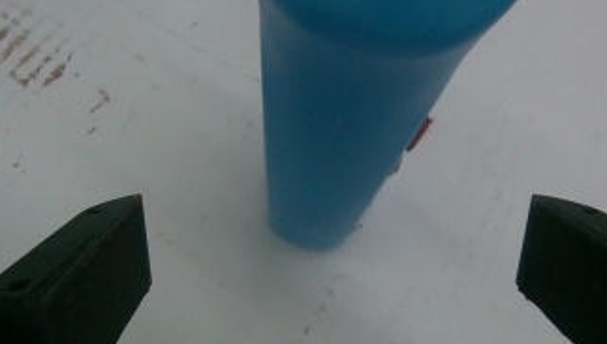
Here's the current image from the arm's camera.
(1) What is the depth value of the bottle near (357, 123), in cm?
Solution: 8.6cm
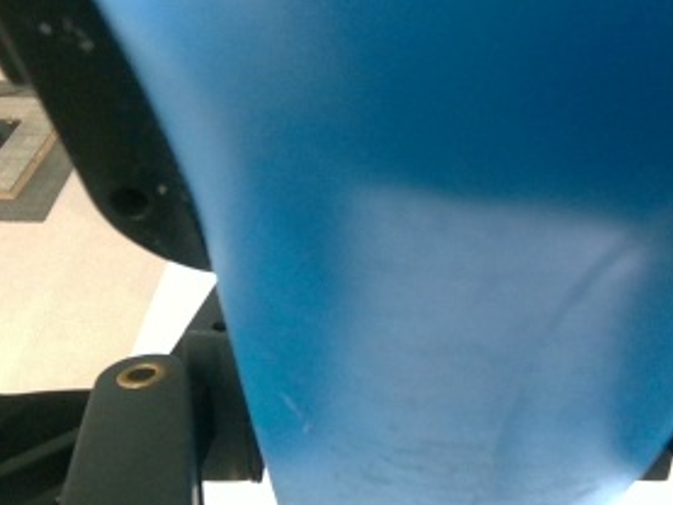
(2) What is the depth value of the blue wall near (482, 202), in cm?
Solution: 4.2cm
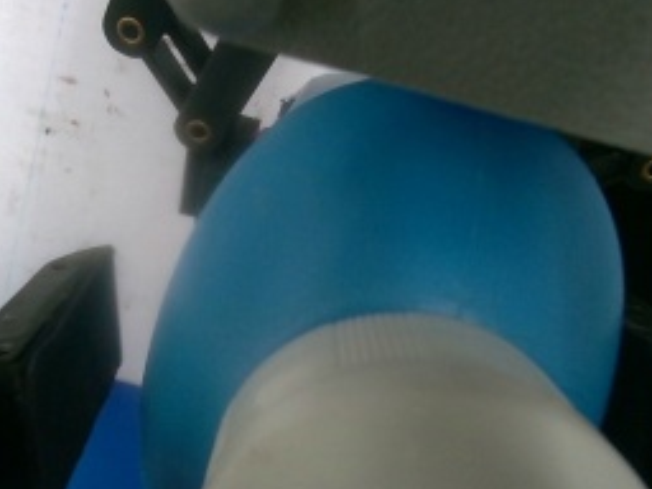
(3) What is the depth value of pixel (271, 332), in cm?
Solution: 6.9cm
